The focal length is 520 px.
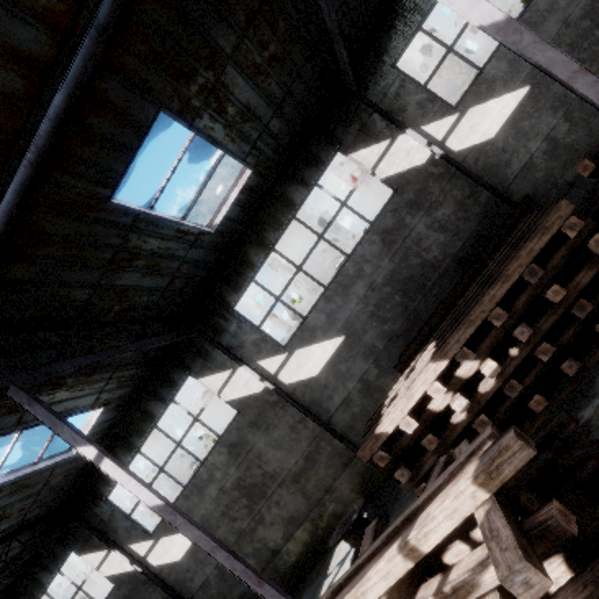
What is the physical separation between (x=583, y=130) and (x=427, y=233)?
14.7 feet

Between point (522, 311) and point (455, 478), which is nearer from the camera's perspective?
point (455, 478)

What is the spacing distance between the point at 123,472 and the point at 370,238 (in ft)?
31.3

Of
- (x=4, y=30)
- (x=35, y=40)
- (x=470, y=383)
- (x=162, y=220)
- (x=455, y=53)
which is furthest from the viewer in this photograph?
(x=455, y=53)

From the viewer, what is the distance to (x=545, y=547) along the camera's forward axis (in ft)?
12.3

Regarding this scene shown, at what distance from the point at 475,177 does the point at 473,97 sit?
207cm

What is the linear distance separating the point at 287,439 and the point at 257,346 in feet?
9.91

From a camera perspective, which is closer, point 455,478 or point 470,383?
point 455,478

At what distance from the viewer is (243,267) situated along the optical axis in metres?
15.8

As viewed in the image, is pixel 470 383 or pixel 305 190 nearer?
pixel 470 383

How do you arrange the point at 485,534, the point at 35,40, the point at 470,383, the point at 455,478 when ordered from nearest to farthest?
the point at 485,534, the point at 455,478, the point at 35,40, the point at 470,383

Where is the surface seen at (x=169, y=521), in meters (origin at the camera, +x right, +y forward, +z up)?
(-2.03, 7.84, -3.49)

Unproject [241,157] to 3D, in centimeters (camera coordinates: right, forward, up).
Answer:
(-141, 1321, 334)

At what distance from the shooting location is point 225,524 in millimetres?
16324

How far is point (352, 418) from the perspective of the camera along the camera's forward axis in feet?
50.3

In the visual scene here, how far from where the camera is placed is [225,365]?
52.7 feet

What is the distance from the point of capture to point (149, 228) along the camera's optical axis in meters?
11.8

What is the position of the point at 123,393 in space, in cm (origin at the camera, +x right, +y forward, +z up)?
(-540, 1588, -297)

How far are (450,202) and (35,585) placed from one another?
19.1 meters

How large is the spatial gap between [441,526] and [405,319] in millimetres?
10821

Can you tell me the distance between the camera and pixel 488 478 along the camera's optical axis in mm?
4114

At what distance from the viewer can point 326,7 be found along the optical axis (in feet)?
33.0

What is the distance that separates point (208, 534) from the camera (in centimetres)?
776
